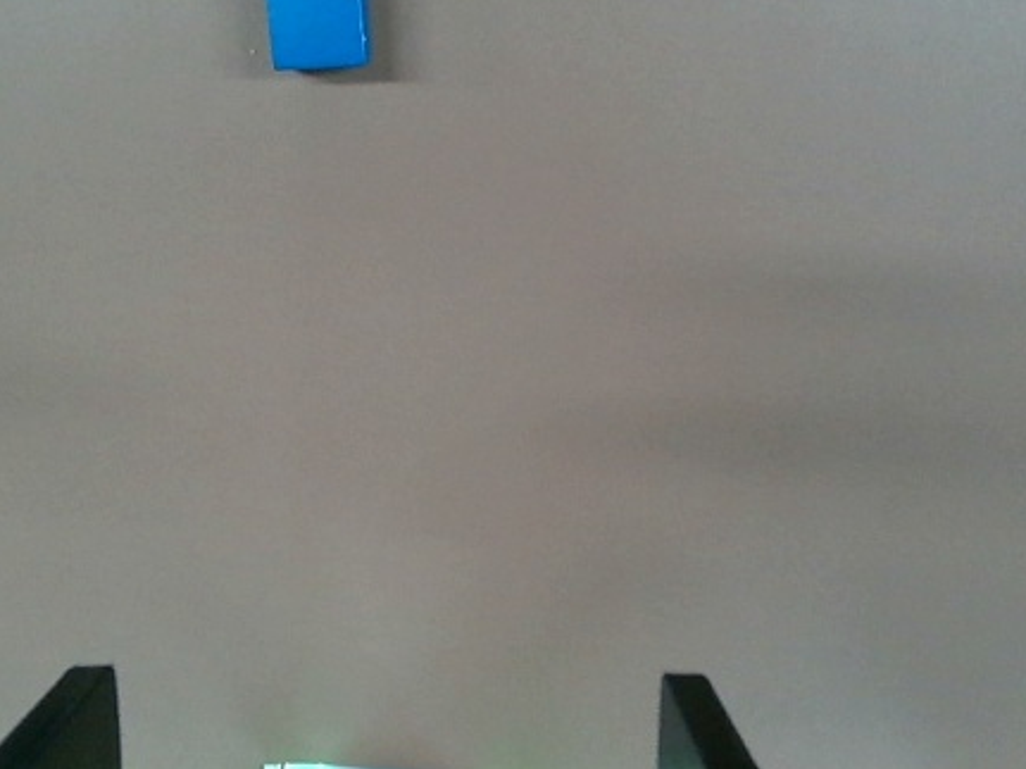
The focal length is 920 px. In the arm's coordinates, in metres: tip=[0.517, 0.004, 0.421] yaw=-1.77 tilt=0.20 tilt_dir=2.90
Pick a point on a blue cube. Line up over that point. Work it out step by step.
Blue cube: at (320, 3)
Going straight down, the gripper lands at: (441, 237)
Error right in the image ≈ -0.060 m
Error up in the image ≈ 0.134 m
Image right, in the arm's axes = (cos(yaw), sin(yaw)) = (cos(-1.77), sin(-1.77)) = (-0.198, -0.980)
Image up, in the arm's axes = (-sin(yaw), cos(yaw)) = (0.980, -0.198)
Move = error right × image right + error up × image up = -0.060 × (-0.198, -0.980) + 0.134 × (0.980, -0.198) = (0.143, 0.032) m
New position = tip + move = (0.517, 0.004) + (0.143, 0.032) = (0.660, 0.036) m
Length of the move = √(0.143² + 0.032²) = 0.147 m
Lined up already (within 0.02 m)? 0.147 ≥ 0.02, so no
